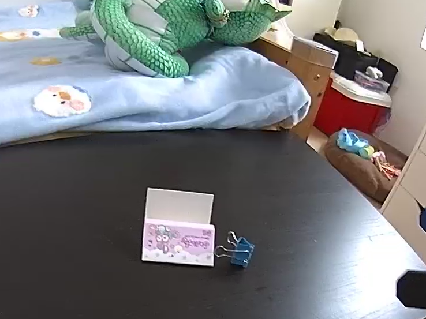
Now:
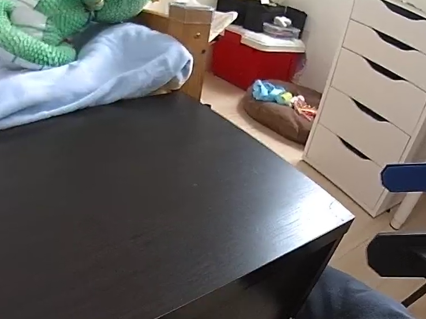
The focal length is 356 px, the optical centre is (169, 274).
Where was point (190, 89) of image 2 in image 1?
[300, 130]
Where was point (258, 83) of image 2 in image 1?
[344, 132]
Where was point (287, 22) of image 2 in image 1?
[379, 74]
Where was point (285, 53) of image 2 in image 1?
[372, 105]
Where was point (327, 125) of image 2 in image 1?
[408, 188]
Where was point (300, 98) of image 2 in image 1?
[381, 154]
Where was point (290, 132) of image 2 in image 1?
[369, 188]
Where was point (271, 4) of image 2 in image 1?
[365, 53]
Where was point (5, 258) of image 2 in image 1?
[111, 283]
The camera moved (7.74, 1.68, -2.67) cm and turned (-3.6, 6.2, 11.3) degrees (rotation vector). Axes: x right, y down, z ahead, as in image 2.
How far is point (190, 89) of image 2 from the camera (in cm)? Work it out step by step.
In image 1: (300, 130)
Lens distortion: too large to triangulate
Depth ≈ 61.3 cm
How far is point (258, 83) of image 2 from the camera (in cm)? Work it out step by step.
In image 1: (344, 132)
Lens distortion: too large to triangulate
Depth ≈ 133.1 cm
